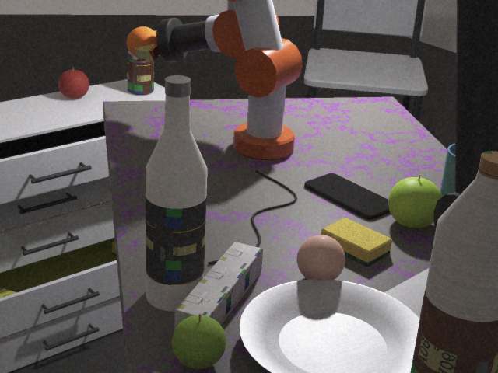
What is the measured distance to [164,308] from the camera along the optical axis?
3.405ft

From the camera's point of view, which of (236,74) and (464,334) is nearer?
(464,334)

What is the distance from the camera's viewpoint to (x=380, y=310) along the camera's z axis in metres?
1.04

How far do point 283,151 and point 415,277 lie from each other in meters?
0.43

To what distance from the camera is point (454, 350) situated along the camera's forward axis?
802 mm

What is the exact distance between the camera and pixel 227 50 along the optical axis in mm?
1478

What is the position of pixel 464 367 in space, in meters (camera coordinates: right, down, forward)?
(0.217, 0.182, 0.807)

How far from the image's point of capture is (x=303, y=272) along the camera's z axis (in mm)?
1098

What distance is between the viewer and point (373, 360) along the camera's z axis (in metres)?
0.96

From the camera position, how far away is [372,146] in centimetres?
157.1

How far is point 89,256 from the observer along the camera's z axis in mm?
2330

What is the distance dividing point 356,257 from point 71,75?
1.21 m

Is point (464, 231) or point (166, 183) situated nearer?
point (464, 231)

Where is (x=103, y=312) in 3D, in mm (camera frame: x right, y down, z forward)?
(-391, 339, 2155)

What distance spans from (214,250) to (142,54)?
20.93 inches

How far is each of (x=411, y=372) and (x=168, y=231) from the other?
332mm

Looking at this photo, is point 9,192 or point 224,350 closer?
point 224,350
